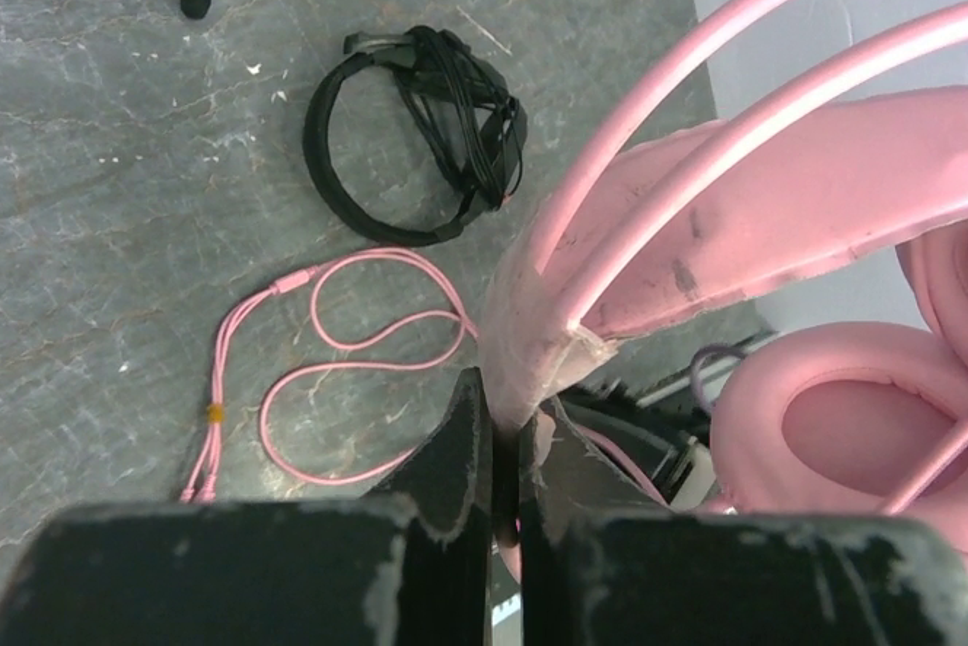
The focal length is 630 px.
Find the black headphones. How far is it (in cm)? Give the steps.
Location: (427, 59)
Opposite edges: (332, 70), (493, 209)
Apparent size = sqrt((493 - 332)^2 + (209 - 70)^2) = 213 px
Real size: about 16.2 cm
Depth = focal length * real size / apparent size = 630 * 16.2 / 213 = 47.9 cm
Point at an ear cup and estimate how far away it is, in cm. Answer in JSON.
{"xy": [849, 397], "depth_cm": 22.5}
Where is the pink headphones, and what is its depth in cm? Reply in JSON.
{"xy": [882, 419], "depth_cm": 21.6}
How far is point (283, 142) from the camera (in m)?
0.468
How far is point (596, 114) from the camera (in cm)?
69.0
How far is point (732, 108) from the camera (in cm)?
85.7
